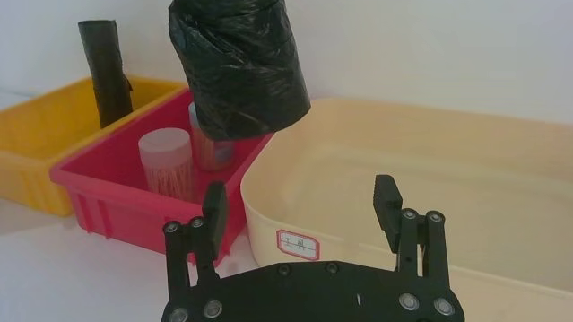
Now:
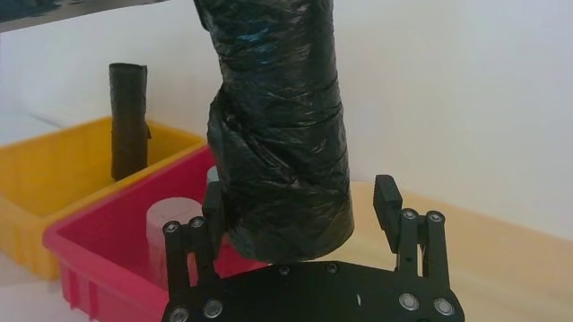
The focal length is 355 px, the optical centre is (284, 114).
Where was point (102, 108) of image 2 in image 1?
[81, 71]
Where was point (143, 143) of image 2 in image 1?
[126, 93]
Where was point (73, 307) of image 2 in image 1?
[89, 231]
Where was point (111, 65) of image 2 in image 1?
[80, 23]
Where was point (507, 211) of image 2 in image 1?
[458, 102]
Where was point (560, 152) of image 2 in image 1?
[497, 41]
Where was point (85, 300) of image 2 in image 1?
[99, 221]
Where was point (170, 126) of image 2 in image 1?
[149, 77]
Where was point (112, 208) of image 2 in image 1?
[107, 147]
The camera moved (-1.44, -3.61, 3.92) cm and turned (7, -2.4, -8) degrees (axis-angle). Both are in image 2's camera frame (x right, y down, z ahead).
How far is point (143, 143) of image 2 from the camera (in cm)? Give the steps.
Match in image 1: (126, 93)
Lens distortion: small
Corrected for the turn = (126, 93) rotated by (-7, 2.4, 8) degrees = (145, 116)
Parallax in y = 116 - 143 = -27 px
Pixels from centre = 116 - 114 = 2 px
Depth = (focal length × move down - pixels from centre × move ahead) / parallax = (355 × (-3.61) - 2 × 3.92) / (-27) = (-1281.55 - 7.84) / (-27) = -1289.39 / (-27) = 47.8 cm
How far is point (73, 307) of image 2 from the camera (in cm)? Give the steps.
Match in image 1: (89, 231)
Lens distortion: small
Corrected for the turn = (89, 231) rotated by (-7, 2.4, 8) degrees = (82, 249)
Parallax in y = 249 - 307 = -58 px
Pixels from centre = 249 - 114 = 135 px
Depth = (focal length × move down - pixels from centre × move ahead) / parallax = (355 × (-3.61) - 135 × 3.92) / (-58) = (-1281.55 - 529.2) / (-58) = -1810.75 / (-58) = 31.2 cm
